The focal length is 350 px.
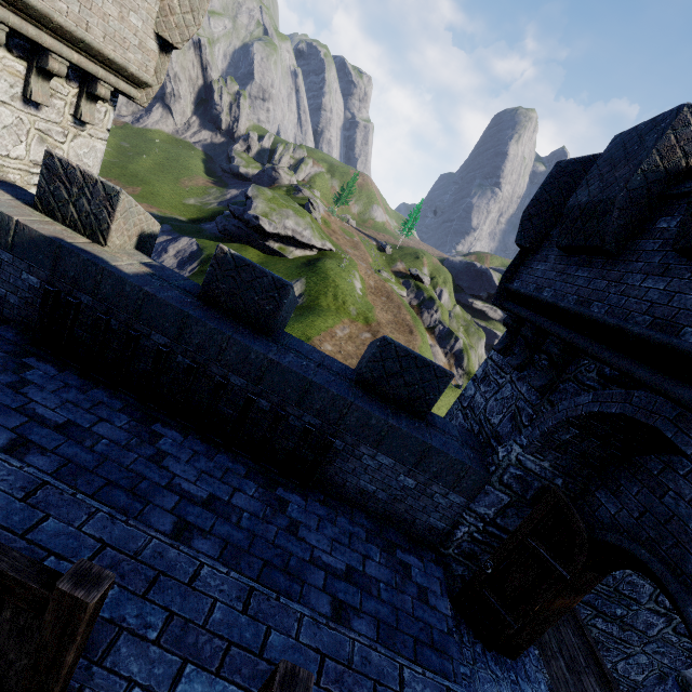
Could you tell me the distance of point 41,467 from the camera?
12.8ft

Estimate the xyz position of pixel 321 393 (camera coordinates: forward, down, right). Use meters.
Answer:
(5.28, 0.72, -0.37)

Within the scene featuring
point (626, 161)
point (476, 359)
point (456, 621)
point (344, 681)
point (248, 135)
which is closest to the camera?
point (344, 681)

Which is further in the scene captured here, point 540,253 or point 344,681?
point 540,253

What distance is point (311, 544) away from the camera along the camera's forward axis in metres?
4.79

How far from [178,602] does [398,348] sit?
413 centimetres

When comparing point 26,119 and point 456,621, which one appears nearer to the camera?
point 456,621

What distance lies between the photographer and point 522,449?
5.18 meters

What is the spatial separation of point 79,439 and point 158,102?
95.1m

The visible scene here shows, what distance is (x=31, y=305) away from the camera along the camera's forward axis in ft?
17.7

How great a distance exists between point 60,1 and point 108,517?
7.46m

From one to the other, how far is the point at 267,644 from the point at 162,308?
438 centimetres

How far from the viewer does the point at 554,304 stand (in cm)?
548

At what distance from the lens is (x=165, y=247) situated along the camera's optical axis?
144 ft

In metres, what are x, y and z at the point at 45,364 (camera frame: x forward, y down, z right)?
(5.22, 0.29, -4.53)

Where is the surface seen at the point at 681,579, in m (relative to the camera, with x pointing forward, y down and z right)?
(3.58, 2.41, 3.48)

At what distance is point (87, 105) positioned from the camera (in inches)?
268

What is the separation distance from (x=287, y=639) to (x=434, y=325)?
54.3m

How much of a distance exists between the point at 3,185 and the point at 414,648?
9.36 metres

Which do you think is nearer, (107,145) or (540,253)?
(540,253)

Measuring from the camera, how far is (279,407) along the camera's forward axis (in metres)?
5.32

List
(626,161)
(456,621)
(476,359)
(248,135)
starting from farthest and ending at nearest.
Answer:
(248,135) > (476,359) > (456,621) > (626,161)

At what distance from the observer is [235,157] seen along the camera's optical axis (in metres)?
70.1
